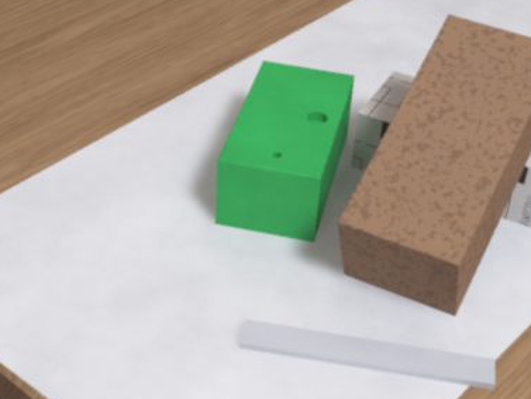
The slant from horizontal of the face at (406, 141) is 22 deg.
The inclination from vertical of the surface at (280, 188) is 0 deg.
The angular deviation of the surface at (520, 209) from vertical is 0 deg.
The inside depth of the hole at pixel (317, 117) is 0.5 cm.
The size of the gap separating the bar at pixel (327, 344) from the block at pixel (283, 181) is 6.1 cm.
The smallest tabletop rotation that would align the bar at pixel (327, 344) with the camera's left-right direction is 10 deg.
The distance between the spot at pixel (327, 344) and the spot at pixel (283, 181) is 8.1 cm.
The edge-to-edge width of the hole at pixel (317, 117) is 1.0 cm.
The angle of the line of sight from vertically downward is 53 deg.
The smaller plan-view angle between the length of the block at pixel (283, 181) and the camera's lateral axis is 77 deg.
